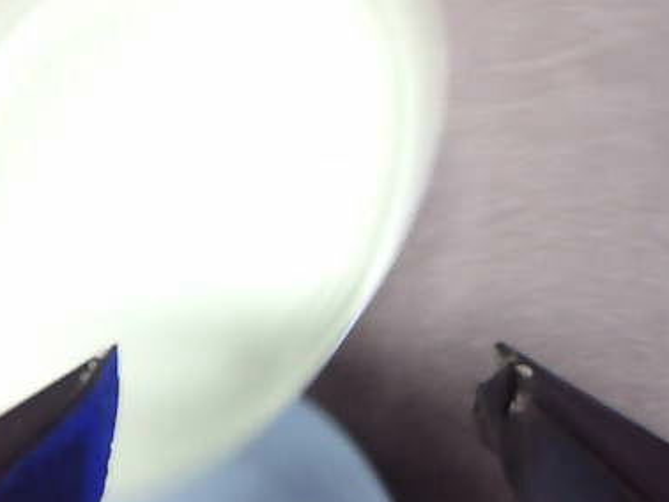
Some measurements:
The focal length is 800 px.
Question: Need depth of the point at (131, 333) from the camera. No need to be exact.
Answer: I'd estimate 27 centimetres.

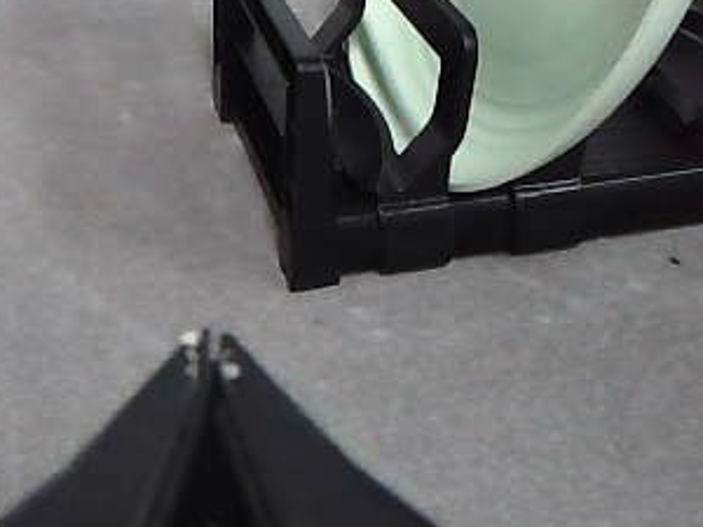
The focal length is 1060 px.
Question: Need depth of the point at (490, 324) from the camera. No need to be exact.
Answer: I'd estimate 33 centimetres.

